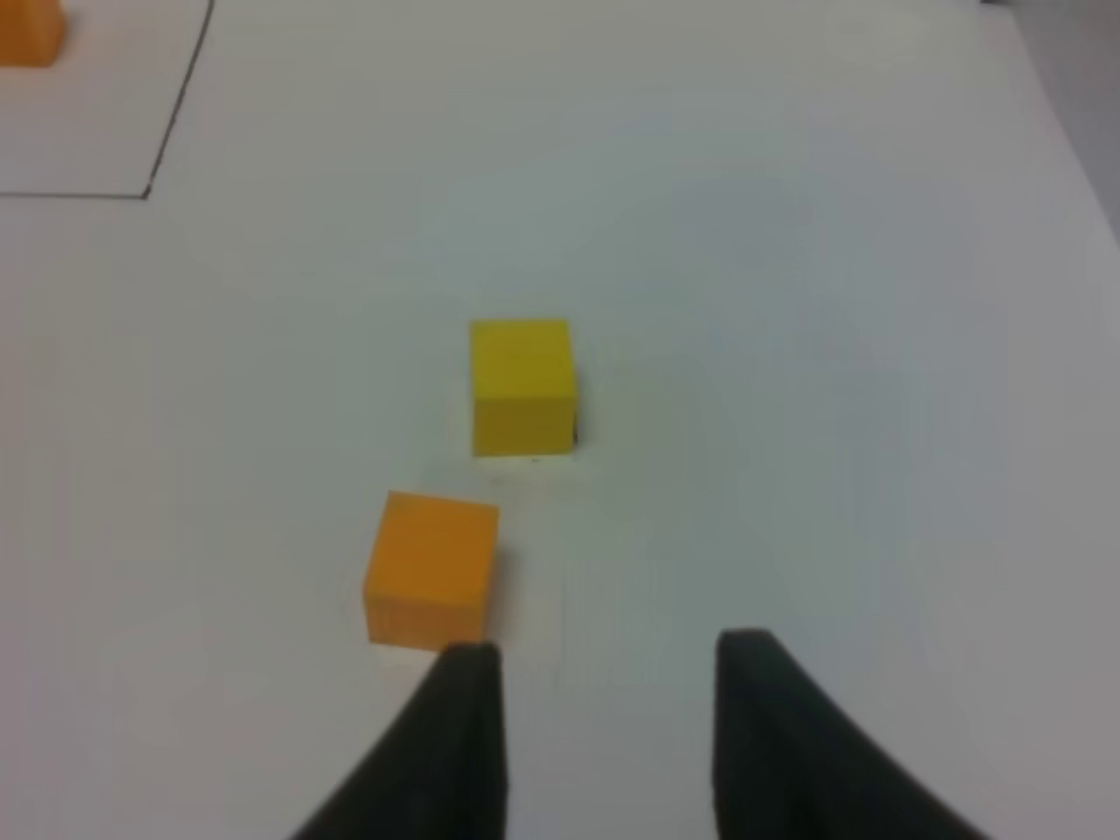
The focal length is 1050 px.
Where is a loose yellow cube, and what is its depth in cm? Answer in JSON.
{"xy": [522, 385], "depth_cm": 40.2}
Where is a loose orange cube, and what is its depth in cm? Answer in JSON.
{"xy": [431, 569], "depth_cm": 35.3}
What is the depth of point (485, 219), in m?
0.522
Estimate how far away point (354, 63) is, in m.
0.600
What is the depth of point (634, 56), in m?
0.620
